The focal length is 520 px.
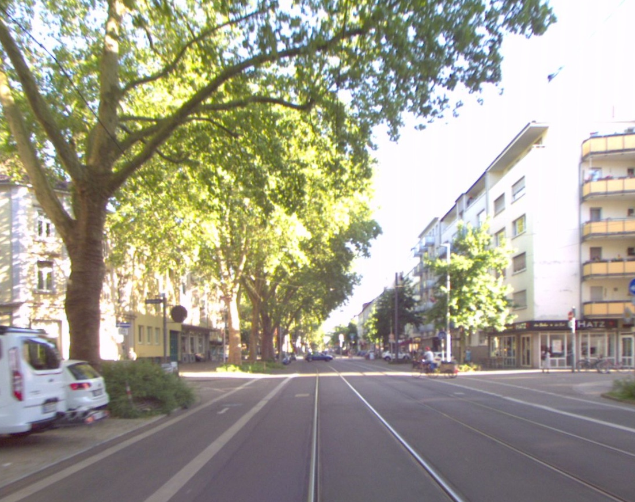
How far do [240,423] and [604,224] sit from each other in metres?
32.6

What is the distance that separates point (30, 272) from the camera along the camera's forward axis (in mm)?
34532

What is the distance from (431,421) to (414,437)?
7.13ft

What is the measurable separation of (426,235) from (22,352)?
225 feet

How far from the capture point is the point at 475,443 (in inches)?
340

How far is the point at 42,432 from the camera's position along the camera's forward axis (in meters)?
8.42

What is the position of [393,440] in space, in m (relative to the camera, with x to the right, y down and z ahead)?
(1.40, 3.45, 9.12)

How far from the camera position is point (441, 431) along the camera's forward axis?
996 centimetres

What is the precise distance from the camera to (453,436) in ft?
31.0

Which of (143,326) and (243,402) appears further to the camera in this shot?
(143,326)

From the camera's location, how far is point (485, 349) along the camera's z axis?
46.6m

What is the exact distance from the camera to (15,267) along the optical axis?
115 ft

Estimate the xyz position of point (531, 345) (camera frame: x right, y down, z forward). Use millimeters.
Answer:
(15405, 6784, 36926)

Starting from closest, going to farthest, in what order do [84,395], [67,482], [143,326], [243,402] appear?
1. [67,482]
2. [84,395]
3. [243,402]
4. [143,326]

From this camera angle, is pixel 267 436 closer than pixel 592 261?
Yes

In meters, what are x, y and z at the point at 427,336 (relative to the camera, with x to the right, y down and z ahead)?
(15.24, 11.88, 71.26)

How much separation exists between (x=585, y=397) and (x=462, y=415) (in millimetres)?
7087

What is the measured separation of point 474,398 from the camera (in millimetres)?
16579

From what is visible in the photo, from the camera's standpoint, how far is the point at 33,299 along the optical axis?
3429 centimetres

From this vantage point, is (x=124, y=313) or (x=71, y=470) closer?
(x=71, y=470)

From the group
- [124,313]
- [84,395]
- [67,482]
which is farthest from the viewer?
[124,313]

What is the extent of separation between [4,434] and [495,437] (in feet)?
27.7

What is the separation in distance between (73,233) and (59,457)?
25.4 feet
